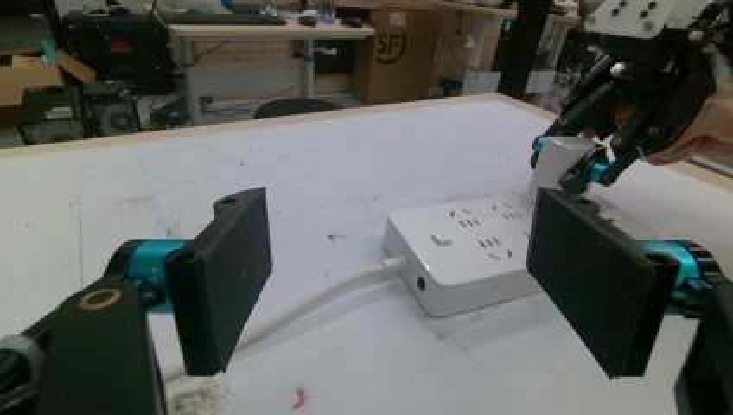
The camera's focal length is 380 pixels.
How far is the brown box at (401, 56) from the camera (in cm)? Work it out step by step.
Physical size: about 58.0 cm
Opposite edges: (355, 52), (432, 59)
Apparent size = sqrt((432 - 355)^2 + (59 - 52)^2) = 77 px
Distance = focal length * physical size / apparent size = 380 * 58.0 / 77 = 286.2 cm
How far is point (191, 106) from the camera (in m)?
1.700
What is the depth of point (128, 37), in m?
2.209
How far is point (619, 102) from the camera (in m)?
0.312
